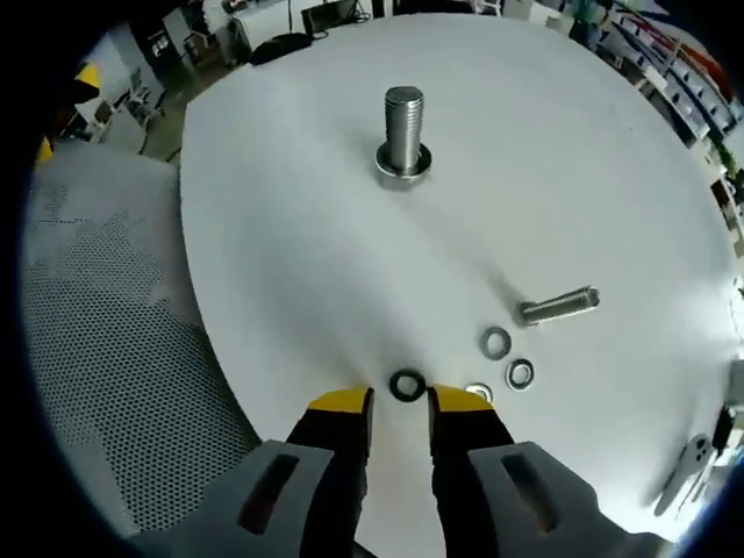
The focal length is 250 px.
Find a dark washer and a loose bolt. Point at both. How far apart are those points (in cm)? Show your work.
Dark washer: at (407, 385), depth ≈ 12.0 cm
Loose bolt: at (562, 306), depth ≈ 8.7 cm
Difference in the image plane ≈ 7.8 cm
Depth difference = 12.0 − 8.7 = 3.3 cm
Straight-line distance = √(difference in the image plane² + depth difference²) = √(7.8² + 3.3²) = 8.5 cm
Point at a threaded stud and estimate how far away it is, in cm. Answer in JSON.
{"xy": [403, 134], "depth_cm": 11.1}
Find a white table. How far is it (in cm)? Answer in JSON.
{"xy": [290, 231], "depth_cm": 14.5}
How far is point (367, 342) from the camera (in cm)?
12.6
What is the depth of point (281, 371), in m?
0.12
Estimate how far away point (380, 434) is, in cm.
11.3
